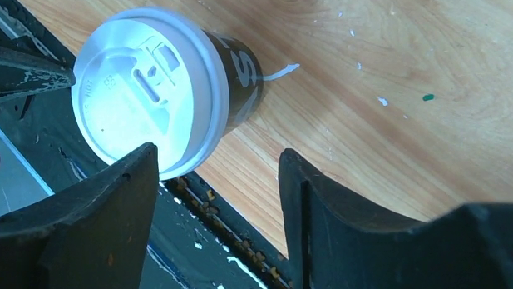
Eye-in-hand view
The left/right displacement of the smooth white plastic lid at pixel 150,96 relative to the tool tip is 3 centimeters left.
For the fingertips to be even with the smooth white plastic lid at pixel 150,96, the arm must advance 3 centimeters.
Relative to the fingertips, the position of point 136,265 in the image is lower.
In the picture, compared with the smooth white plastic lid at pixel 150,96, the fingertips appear lower.
